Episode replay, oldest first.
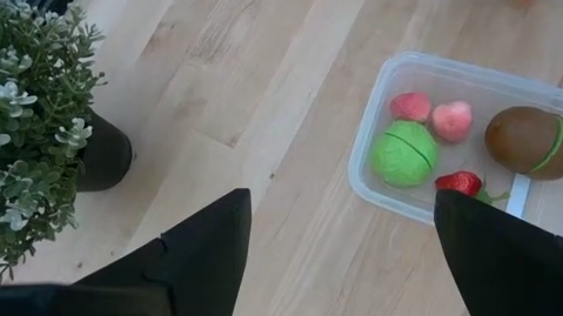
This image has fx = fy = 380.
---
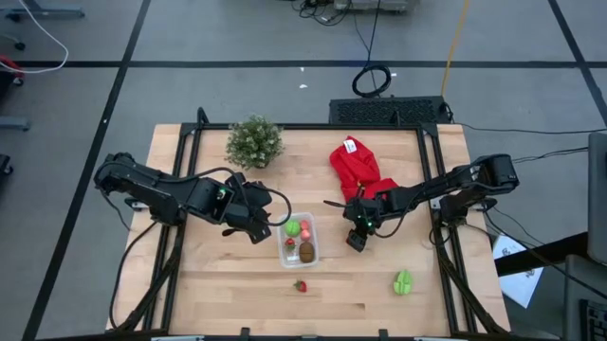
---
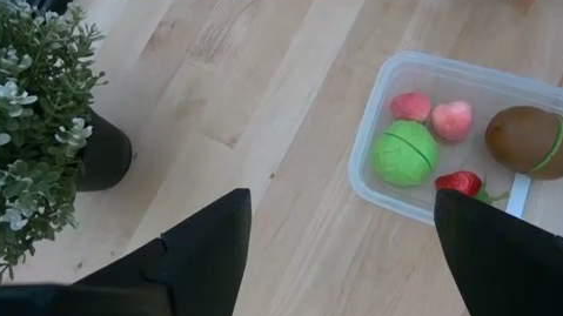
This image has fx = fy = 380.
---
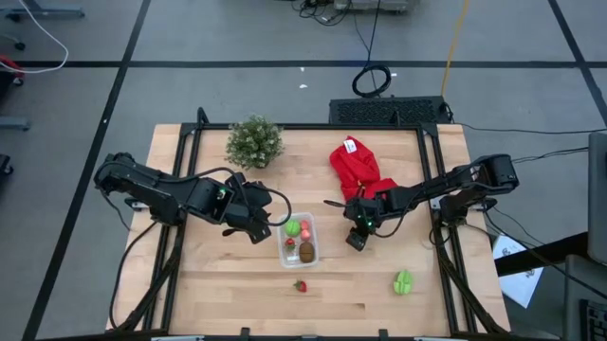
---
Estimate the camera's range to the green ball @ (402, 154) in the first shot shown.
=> 284 mm
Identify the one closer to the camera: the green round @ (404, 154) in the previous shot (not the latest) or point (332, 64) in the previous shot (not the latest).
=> The green round @ (404, 154) in the previous shot (not the latest)
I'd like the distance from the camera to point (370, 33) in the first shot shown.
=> 350 mm
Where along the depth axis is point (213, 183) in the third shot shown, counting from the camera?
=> 356 mm
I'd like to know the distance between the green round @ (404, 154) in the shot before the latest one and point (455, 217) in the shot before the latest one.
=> 201 mm
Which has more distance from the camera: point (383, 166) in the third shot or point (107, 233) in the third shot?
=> Point (107, 233) in the third shot
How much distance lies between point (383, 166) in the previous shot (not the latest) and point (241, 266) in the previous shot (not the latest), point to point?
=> 215 mm
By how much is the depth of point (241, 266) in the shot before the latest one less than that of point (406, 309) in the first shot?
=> 201 mm
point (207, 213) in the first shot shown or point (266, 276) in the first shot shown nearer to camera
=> Point (207, 213) in the first shot shown
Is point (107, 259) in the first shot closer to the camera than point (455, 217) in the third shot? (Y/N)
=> N
